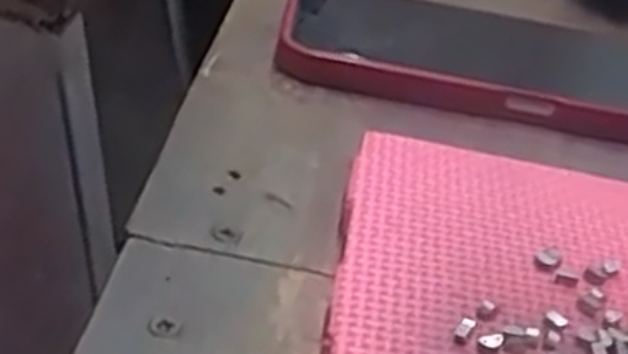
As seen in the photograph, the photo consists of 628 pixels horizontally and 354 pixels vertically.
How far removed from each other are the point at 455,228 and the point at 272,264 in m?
0.055

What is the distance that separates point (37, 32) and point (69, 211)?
119mm

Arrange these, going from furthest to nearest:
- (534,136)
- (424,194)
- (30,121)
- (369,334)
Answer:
(30,121) > (534,136) > (424,194) > (369,334)

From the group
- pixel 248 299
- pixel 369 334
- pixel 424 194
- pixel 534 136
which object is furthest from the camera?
pixel 534 136

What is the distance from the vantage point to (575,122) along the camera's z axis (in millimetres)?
398

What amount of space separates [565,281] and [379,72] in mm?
134

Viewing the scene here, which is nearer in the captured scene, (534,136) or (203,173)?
(203,173)

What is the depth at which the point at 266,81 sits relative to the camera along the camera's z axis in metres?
0.393

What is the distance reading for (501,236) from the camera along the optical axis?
30.0 centimetres

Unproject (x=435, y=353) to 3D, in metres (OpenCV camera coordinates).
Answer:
(0.030, 0.043, 0.253)

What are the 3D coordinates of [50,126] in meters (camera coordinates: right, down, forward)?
(-0.163, -0.031, 0.650)

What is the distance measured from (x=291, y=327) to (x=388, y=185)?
5.9cm

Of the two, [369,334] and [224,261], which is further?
[224,261]

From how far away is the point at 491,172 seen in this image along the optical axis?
0.335 meters

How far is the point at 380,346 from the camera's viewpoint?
0.831ft

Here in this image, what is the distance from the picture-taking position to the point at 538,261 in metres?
0.290

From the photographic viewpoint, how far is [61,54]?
2.075ft

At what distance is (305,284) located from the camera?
29.2cm

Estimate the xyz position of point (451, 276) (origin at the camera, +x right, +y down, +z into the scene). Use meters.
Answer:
(0.037, 0.027, 0.279)

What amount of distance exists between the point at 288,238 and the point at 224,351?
2.18 inches

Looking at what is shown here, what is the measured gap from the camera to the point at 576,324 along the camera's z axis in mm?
268

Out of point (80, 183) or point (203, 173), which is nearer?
point (203, 173)

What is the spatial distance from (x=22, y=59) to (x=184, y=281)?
0.388 metres
